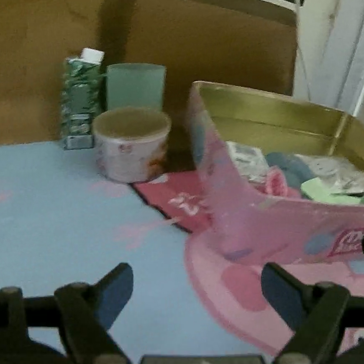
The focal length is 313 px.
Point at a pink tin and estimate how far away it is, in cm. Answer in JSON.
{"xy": [282, 218], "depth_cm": 22.5}
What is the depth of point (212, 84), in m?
0.445
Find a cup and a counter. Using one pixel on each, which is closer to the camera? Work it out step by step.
Cup: pixel (131, 143), depth: about 29.5 cm
Counter: pixel (48, 227), depth: about 24.1 cm
Compare the depths: 24.1 < 29.5
Answer: counter
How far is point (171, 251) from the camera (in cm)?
24.6
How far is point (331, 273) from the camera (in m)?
0.258
